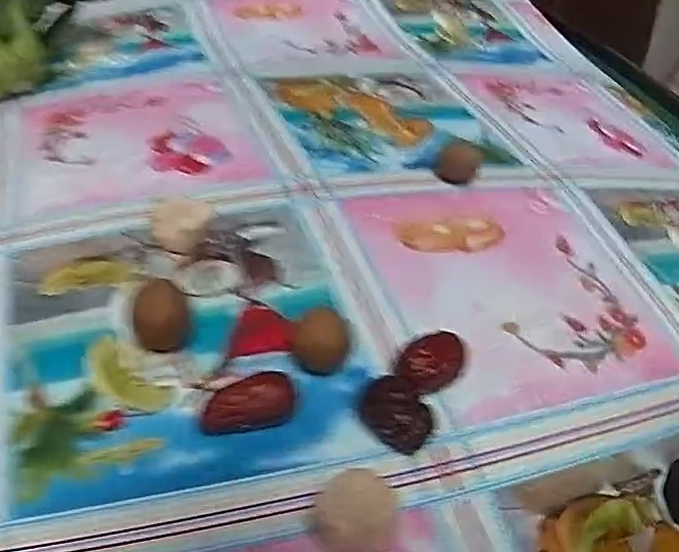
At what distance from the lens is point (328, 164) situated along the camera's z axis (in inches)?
12.26

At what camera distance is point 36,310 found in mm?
216

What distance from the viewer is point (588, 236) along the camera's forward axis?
0.988ft

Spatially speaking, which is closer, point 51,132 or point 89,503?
point 89,503

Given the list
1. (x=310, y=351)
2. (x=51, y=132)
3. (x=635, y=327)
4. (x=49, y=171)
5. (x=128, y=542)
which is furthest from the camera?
(x=51, y=132)

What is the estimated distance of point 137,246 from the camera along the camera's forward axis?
249 mm

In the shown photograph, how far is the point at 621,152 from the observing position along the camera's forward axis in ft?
1.273

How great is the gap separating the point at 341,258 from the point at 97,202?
0.370ft

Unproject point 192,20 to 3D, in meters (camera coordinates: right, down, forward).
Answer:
(-0.104, -0.204, 0.457)

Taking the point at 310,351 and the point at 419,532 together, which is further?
the point at 310,351

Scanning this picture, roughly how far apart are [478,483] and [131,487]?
0.106 m

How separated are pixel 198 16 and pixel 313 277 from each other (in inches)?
12.34

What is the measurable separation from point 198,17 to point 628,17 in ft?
4.631

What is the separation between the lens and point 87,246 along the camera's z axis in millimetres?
246

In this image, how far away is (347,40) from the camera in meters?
0.461

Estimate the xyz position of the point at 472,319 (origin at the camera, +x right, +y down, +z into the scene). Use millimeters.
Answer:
(52, 15, 242)

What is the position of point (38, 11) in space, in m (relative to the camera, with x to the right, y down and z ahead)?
(-0.181, -0.182, 0.352)

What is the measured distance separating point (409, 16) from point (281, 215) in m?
0.318

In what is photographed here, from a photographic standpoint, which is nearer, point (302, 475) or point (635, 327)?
point (302, 475)

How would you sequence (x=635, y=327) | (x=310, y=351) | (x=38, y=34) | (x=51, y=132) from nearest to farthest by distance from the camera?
1. (x=310, y=351)
2. (x=635, y=327)
3. (x=51, y=132)
4. (x=38, y=34)

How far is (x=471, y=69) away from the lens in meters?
0.450

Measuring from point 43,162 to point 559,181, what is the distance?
0.899 ft

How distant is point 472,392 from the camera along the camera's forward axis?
8.41 inches
